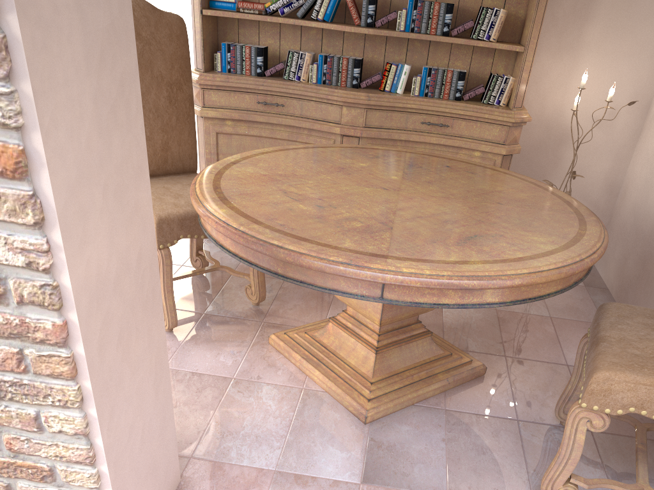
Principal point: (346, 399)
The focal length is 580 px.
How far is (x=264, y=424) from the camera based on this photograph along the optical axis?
214cm

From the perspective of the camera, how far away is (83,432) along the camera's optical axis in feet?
4.12

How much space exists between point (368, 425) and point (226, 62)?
237 cm

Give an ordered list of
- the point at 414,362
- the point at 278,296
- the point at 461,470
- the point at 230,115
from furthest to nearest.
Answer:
1. the point at 230,115
2. the point at 278,296
3. the point at 414,362
4. the point at 461,470

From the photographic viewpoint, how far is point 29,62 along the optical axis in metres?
0.86

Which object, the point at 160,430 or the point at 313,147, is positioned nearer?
the point at 160,430

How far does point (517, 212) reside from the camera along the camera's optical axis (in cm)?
208

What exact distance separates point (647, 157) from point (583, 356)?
1.81 m

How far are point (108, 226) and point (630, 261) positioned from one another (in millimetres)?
2957

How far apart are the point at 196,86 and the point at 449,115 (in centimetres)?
141

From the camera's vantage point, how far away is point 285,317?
2.84 m

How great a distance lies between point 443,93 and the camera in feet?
10.6

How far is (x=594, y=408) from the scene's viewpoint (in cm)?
168

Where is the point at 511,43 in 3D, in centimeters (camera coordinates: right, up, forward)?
(89, 192, 311)

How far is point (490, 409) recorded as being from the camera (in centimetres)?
235

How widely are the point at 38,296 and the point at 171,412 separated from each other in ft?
2.18

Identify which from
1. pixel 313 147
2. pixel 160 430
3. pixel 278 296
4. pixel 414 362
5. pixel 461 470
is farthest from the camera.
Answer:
pixel 278 296

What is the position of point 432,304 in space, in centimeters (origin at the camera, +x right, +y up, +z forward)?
(24, 27, 163)

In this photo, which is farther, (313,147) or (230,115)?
(230,115)

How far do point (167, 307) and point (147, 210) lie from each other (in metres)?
1.22

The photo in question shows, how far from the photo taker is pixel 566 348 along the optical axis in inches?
112

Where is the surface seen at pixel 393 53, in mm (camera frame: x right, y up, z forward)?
(265, 1947, 3252)

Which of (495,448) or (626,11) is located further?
(626,11)
